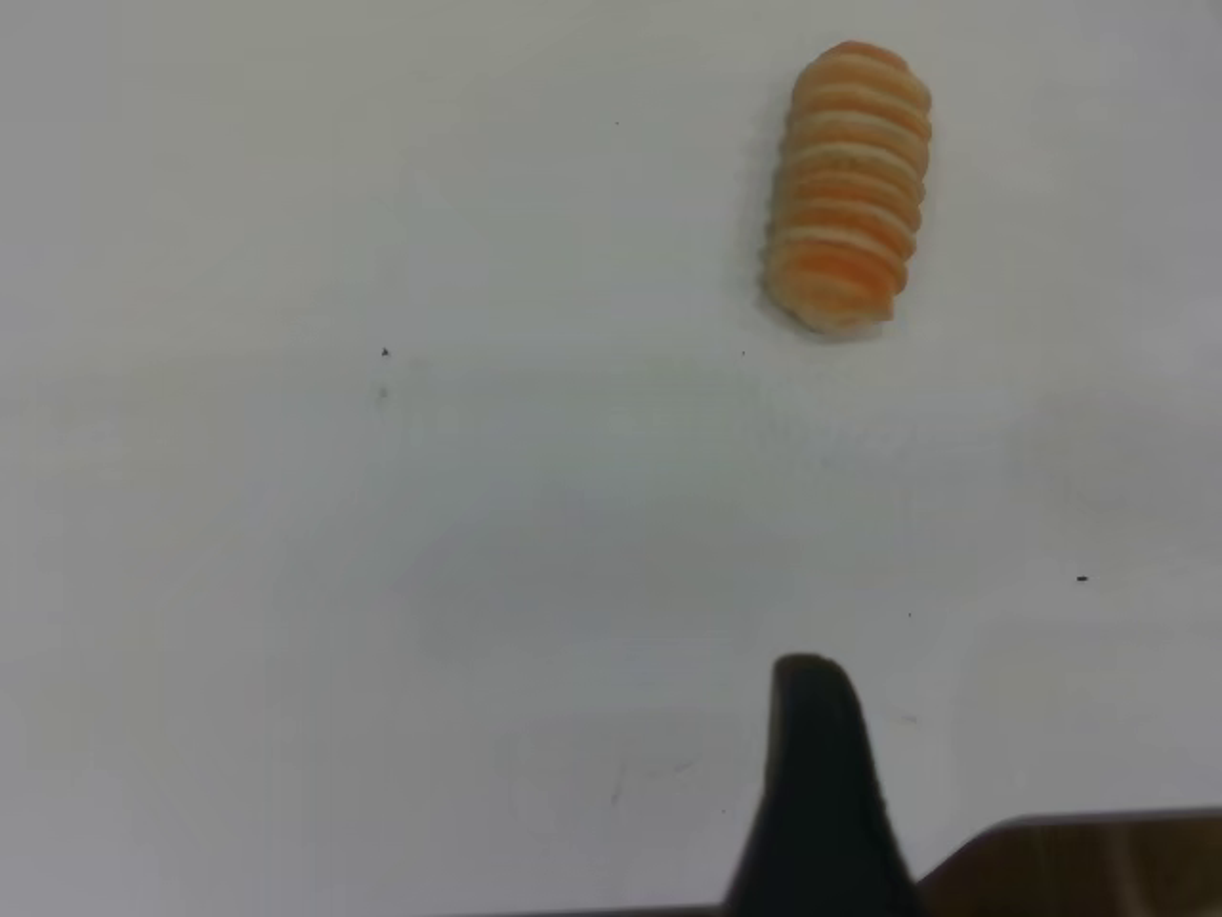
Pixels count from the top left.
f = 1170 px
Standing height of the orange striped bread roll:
0.038 m
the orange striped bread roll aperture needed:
0.063 m
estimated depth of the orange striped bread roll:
0.494 m
